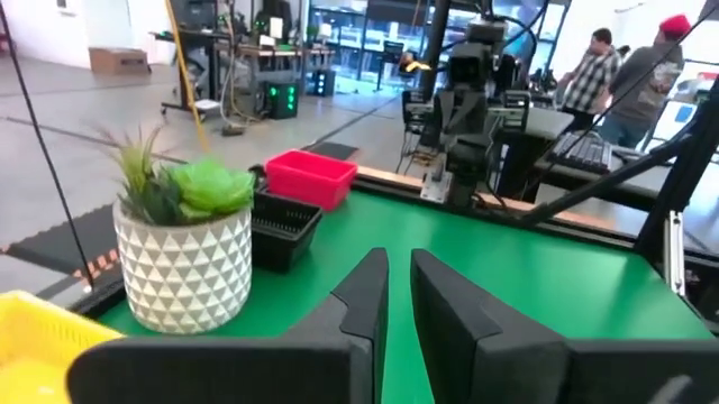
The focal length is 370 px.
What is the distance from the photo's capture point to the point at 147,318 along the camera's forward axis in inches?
14.45

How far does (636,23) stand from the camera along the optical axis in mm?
3416

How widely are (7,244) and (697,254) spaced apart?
2519mm

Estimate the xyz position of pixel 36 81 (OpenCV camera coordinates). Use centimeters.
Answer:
(-359.7, -136.8, 396.9)

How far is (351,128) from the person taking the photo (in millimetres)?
3862

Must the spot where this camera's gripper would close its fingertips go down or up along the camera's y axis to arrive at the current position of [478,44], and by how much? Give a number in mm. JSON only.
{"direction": "up", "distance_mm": 244}

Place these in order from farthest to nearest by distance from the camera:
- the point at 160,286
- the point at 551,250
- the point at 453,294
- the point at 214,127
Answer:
1. the point at 214,127
2. the point at 551,250
3. the point at 160,286
4. the point at 453,294

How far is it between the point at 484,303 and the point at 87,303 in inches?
17.68

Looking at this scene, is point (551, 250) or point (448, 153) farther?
point (448, 153)

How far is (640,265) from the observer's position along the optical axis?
64.5cm

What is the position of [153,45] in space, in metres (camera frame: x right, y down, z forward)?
(-2.521, -1.927, 4.336)

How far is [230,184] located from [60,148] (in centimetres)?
315.4

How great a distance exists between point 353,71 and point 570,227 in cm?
453.7

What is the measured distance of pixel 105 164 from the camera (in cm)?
254.2

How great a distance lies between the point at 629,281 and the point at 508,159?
1.522ft

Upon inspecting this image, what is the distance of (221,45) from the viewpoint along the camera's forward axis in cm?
346.4

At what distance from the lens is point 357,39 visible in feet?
15.252

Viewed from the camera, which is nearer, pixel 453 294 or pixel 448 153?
pixel 453 294

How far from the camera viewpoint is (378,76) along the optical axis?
485.6 centimetres

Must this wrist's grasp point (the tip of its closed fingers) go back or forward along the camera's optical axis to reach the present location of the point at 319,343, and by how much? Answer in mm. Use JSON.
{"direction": "back", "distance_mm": 74}

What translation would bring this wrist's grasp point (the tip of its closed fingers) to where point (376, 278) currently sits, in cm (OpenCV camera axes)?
(-0.7, -0.2, -2.6)

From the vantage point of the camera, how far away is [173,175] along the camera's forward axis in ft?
1.136

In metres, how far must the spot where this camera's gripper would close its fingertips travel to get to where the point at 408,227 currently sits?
0.563

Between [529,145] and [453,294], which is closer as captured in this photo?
[453,294]

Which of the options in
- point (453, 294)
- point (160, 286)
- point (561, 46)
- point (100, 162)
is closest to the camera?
point (453, 294)

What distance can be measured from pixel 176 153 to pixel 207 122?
811mm

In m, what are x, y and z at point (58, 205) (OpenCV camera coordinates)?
(-1.729, 0.004, 2.047)
